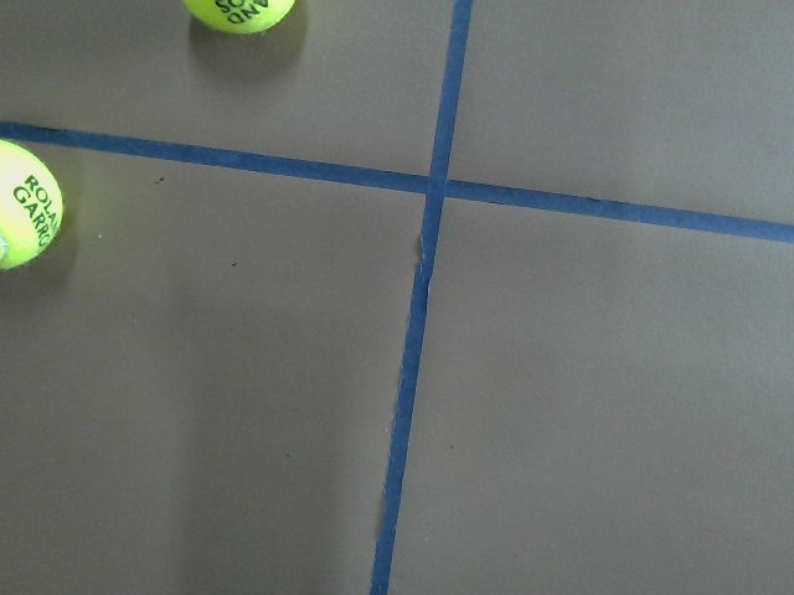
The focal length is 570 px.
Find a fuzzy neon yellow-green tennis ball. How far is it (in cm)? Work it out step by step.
Location: (31, 207)
Edge pixels: (31, 154), (31, 258)
Apparent size = 258 - 154 = 104 px
Physical size ≈ 5.4 cm
Depth = focal length · physical size / apparent size = 570 · 5.4 / 104 = 29.6 cm
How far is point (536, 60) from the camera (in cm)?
32.3
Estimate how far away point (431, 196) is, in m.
0.326
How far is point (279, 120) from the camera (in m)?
0.329
